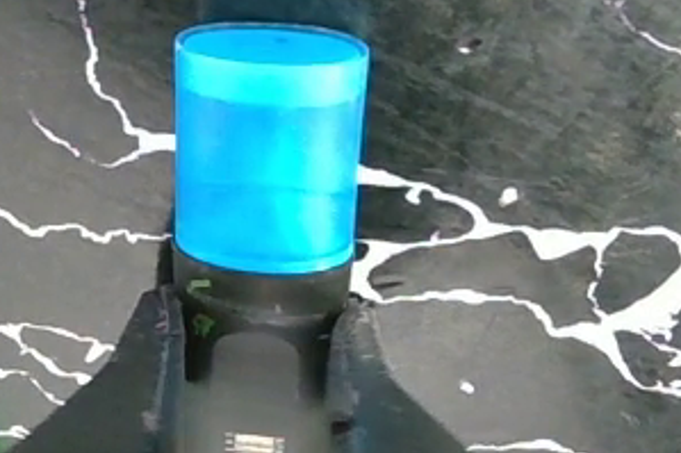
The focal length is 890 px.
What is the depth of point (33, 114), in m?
0.138
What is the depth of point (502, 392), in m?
0.159
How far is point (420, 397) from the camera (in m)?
0.161
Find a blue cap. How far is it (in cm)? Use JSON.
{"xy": [267, 94], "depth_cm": 11.5}
